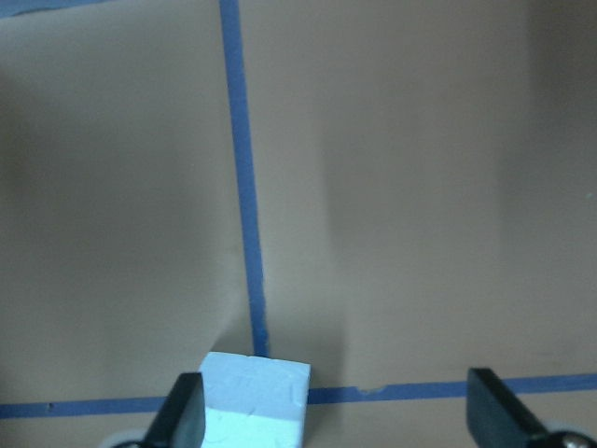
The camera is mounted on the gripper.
<question>What distance separates the spot at pixel (171, 256) from the camera? Report lengths in m.</question>
<answer>The estimated depth of the spot at pixel (171, 256) from the camera is 0.255 meters.</answer>
<question>i need the depth for the spot at pixel (571, 215)
Report lengths in m.</question>
<answer>From where the picture was taken, the spot at pixel (571, 215) is about 0.232 meters away.</answer>
<question>camera distance: the spot at pixel (54, 291) less than the spot at pixel (475, 91)? Return a boolean.</question>
<answer>False</answer>
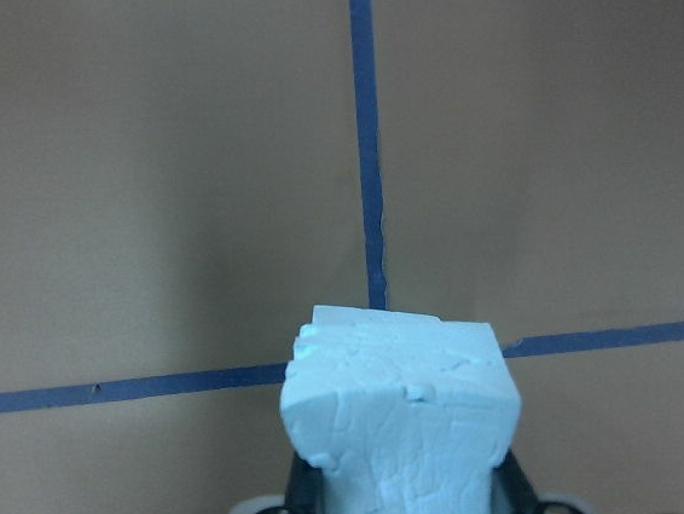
<question>What distance separates the spot at pixel (77, 102) from the camera? Report lengths in m.</question>
<answer>The estimated depth of the spot at pixel (77, 102) from the camera is 0.256 meters.</answer>
<question>i need the depth for the spot at pixel (290, 3)
Report lengths in m.</question>
<answer>From where the picture was taken, the spot at pixel (290, 3) is about 0.251 meters away.</answer>
<question>camera distance: the spot at pixel (361, 478) less than the spot at pixel (112, 369)? Return a boolean.</question>
<answer>True</answer>
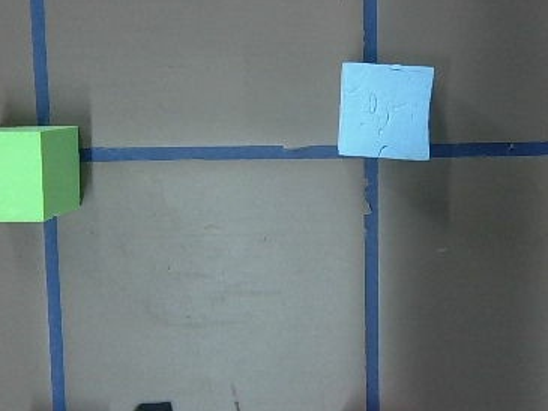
<question>What distance separates the spot at pixel (266, 81) from the camera? Report lengths in m.</question>
<answer>The estimated depth of the spot at pixel (266, 81) from the camera is 0.501 meters.</answer>
<question>i need the depth for the spot at pixel (407, 48)
Report lengths in m.</question>
<answer>From where the picture was taken, the spot at pixel (407, 48) is about 0.484 meters away.</answer>
